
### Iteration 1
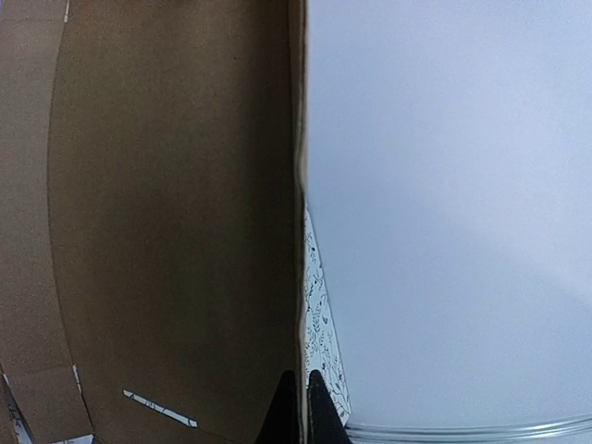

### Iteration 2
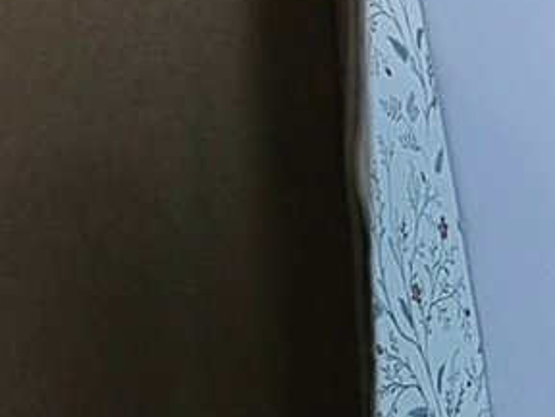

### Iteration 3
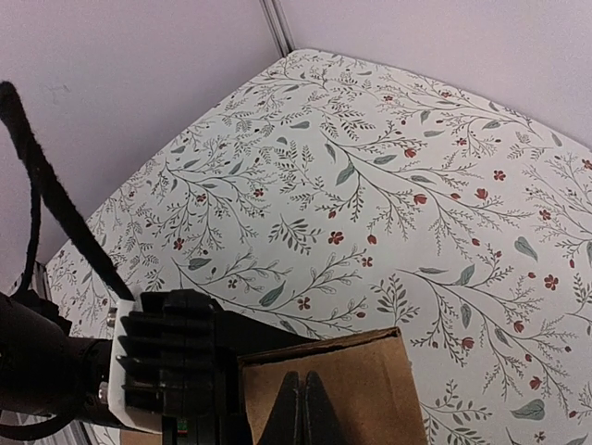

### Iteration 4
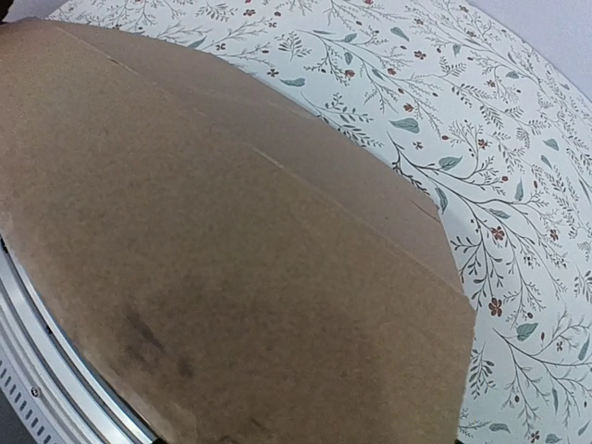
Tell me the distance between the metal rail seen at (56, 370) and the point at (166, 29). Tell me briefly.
Close to 44 centimetres.

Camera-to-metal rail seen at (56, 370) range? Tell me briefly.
About 22 centimetres.

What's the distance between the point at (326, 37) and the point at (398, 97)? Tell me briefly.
Best guess: 12 centimetres.

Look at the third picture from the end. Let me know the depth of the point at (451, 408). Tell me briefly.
It's about 50 centimetres away.

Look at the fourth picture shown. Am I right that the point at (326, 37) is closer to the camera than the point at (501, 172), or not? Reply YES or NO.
NO.

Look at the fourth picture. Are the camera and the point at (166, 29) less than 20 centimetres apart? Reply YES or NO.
NO.

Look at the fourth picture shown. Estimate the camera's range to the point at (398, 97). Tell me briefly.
32 centimetres.

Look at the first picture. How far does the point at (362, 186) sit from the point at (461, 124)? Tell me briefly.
The distance is about 20 centimetres.

